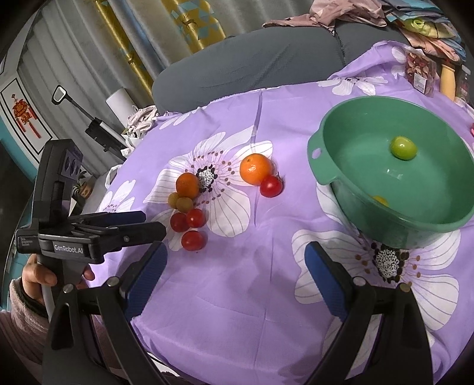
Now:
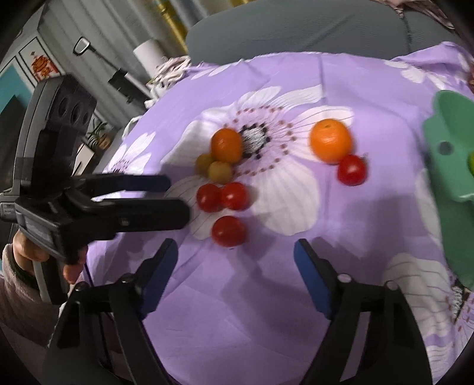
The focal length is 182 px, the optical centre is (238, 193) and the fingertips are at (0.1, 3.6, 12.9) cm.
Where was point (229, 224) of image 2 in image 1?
[192, 235]
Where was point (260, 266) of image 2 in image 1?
[215, 259]
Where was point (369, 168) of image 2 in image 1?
[283, 182]
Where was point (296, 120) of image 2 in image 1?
[233, 158]
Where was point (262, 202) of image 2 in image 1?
[213, 219]
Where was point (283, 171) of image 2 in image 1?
[226, 197]
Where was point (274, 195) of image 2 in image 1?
[221, 213]
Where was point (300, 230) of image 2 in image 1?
[238, 232]
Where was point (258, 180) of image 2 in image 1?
[210, 206]
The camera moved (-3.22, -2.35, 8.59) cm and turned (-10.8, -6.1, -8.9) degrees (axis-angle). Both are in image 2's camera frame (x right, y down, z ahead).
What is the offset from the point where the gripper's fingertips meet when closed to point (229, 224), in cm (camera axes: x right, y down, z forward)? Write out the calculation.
Same point in image 1: (192, 235)
Lens distortion: small
With the camera's turn undone = (192, 235) rotated by (10.8, 6.1, 8.9) degrees = (210, 194)
Disparity in y = 194 - 224 = -30 px
Pixels from centre = 194 - 193 = 1 px
Depth = (focal length × move down - pixels from centre × move ahead) / disparity = (182 × (-2.35) - 1 × 8.59) / (-30) = (-427.7 - 8.59) / (-30) = -436.29 / (-30) = 14.5 cm
Right of the camera = (x - centre x) × depth / focal length = (229 - 238) × 14.5 / 182 = -0.7 cm
Down from the camera = (y - centre y) × depth / focal length = (224 - 193) × 14.5 / 182 = 2.5 cm
Offset = (right, down, depth) - fingertips = (-0.7, 2.5, 14.5) - (0.1, 3.6, 12.9) = (-0.8, -1.1, 1.6) cm
Between the fingers? no
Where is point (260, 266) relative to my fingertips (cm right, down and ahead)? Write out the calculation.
Same point in image 1: (215, 259)
Lens distortion: small
With the camera's turn undone = (215, 259) rotated by (10.8, 6.1, 8.9) degrees = (228, 219)
Disparity in y = 219 - 266 = -47 px
Pixels from centre = 219 - 193 = 26 px
Depth = (focal length × move down - pixels from centre × move ahead) / disparity = (182 × (-2.35) - 26 × 8.59) / (-47) = (-427.7 - 223.34) / (-47) = -651.04 / (-47) = 13.9 cm
Right of the camera ≈ 1.8 cm
Down from the camera ≈ 5.9 cm
Offset = (right, down, depth) - fingertips = (1.8, 5.9, 13.9) - (0.1, 3.6, 12.9) = (1.7, 2.3, 1.0) cm
Between the fingers? no
